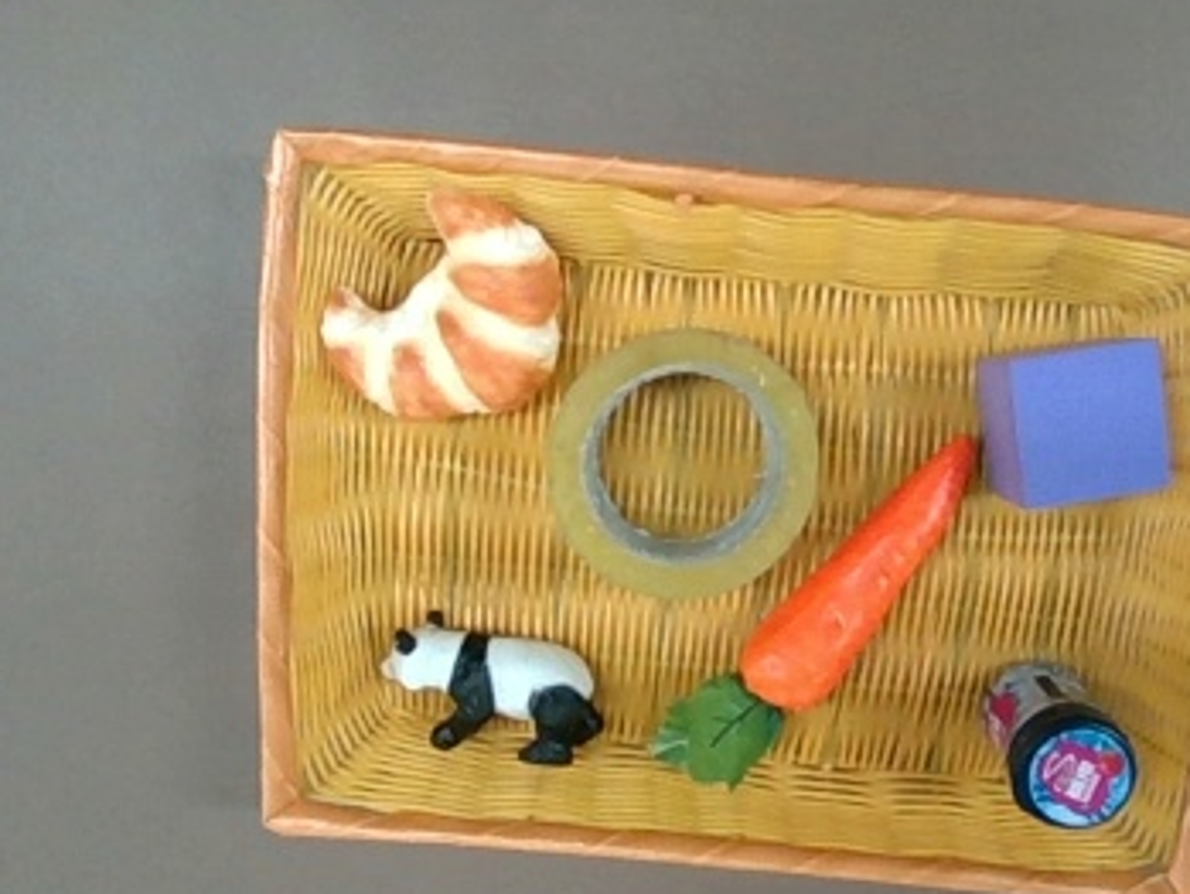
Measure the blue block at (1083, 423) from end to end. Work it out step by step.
Physical span ≈ 7.3 cm
Opposite edges: (982, 434), (1165, 415)
Span in pixels = √((1165 - 982)² + (434 - 415)²) = 184 px
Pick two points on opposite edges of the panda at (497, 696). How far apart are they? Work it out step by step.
Physical span ≈ 9.7 cm
Opposite edges: (383, 665), (600, 724)
Span in pixels = √((600 - 383)² + (724 - 665)²) = 225 px
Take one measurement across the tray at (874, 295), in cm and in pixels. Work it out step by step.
Physical span ≈ 27.9 cm
Opposite edges: (717, 866), (774, 179)
Span in pixels = √((774 - 717)² + (866 - 179)²) = 689 px
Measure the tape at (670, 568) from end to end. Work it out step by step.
Physical span ≈ 11.0 cm
Opposite edges: (550, 465), (820, 465)
Span in pixels = 820 - 550 = 270 px
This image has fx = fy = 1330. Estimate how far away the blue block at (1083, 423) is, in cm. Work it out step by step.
Distance from the camera = focal length × physical span / span in pixels = 1330 × 7.3 / 184 = 52.8 cm
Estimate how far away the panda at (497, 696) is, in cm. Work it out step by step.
Distance from the camera = focal length × physical span / span in pixels = 1330 × 9.7 / 225 = 57.3 cm
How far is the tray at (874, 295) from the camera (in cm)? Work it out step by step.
Distance from the camera = focal length × physical span / span in pixels = 1330 × 27.9 / 689 = 53.9 cm
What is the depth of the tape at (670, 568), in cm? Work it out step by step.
Distance from the camera = focal length × physical span / span in pixels = 1330 × 11.0 / 270 = 54.2 cm
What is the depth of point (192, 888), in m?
0.615
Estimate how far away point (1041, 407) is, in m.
0.521
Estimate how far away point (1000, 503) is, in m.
0.587
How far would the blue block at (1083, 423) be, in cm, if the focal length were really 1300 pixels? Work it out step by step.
Distance from the camera = focal length × physical span / span in pixels = 1300 × 7.3 / 184 = 51.6 cm
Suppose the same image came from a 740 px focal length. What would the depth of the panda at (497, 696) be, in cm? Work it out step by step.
Distance from the camera = focal length × physical span / span in pixels = 740 × 9.7 / 225 = 31.9 cm
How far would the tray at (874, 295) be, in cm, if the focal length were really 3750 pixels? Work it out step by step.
Distance from the camera = focal length × physical span / span in pixels = 3750 × 27.9 / 689 = 151.9 cm
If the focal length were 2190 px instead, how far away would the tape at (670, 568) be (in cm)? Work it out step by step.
Distance from the camera = focal length × physical span / span in pixels = 2190 × 11.0 / 270 = 89.2 cm
